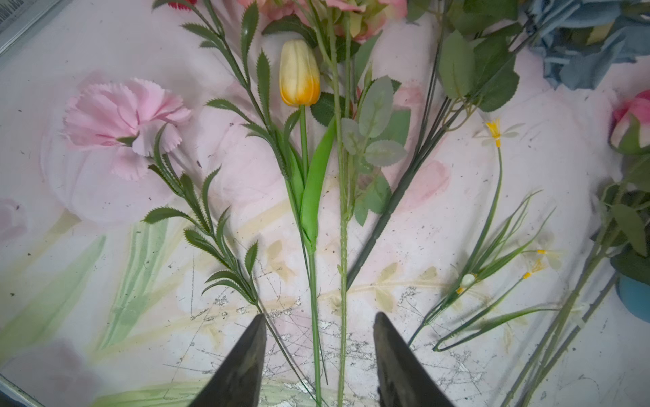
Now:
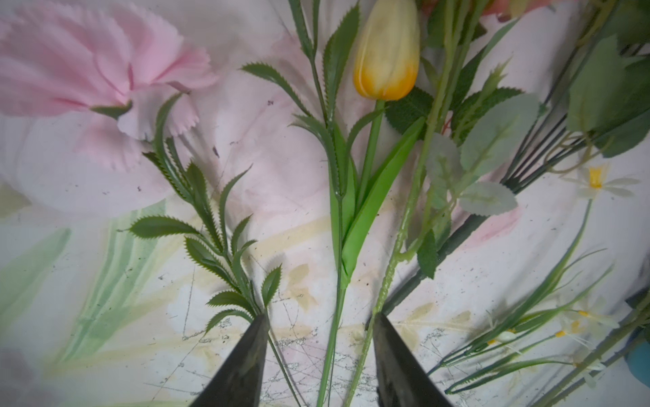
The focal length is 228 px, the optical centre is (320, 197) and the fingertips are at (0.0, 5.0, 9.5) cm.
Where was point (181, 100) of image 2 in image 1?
[168, 127]
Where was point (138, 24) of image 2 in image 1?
[139, 87]
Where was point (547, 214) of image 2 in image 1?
[474, 169]
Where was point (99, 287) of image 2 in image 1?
[126, 279]
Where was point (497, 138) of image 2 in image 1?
[376, 109]
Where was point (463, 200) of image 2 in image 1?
[368, 158]
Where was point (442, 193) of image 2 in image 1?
[364, 161]
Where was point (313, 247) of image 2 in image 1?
[282, 225]
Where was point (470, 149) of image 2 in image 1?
[364, 121]
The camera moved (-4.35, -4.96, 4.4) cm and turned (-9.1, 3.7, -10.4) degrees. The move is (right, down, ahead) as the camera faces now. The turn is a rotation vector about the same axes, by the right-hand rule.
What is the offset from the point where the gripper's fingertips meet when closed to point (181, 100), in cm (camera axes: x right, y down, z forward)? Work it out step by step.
In image 1: (168, 127)
Lens distortion: small
With the camera's turn undone = (168, 127) rotated by (9.1, -3.7, 10.4) degrees = (154, 49)
Parallax in y = 49 − 100 = -51 px
Pixels from centre = 49 − 197 = -148 px
Depth = (focal length × move down − pixels from centre × move ahead) ÷ parallax = (228 × (-4.96) − (-148) × 4.4) ÷ (-51) = (-1130.88 − (-651.2)) ÷ (-51) = -479.68 ÷ (-51) = 9.4 cm
Right of the camera ≈ -5.7 cm
Down from the camera ≈ -3.7 cm
From the fingertips = (right, down, depth) − fingertips = (-5.7, -3.7, 9.4) − (0.0, 5.0, 9.5) = (-5.7, -8.7, -0.1) cm
Between the fingers? no
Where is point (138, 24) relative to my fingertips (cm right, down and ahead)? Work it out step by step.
In image 1: (139, 87)
Lens distortion: small
With the camera's turn undone = (139, 87) rotated by (9.1, -3.7, 10.4) degrees = (122, -9)
Parallax in y = -9 − 24 = -33 px
Pixels from centre = -9 − 197 = -206 px
Depth = (focal length × move down − pixels from centre × move ahead) ÷ parallax = (228 × (-4.96) − (-206) × 4.4) ÷ (-33) = (-1130.88 − (-906.4)) ÷ (-33) = -224.48 ÷ (-33) = 6.8 cm
Right of the camera ≈ -5.4 cm
Down from the camera ≈ -4.8 cm
From the fingertips = (right, down, depth) − fingertips = (-5.4, -4.8, 6.8) − (0.0, 5.0, 9.5) = (-5.4, -9.8, -2.7) cm
Between the fingers? no
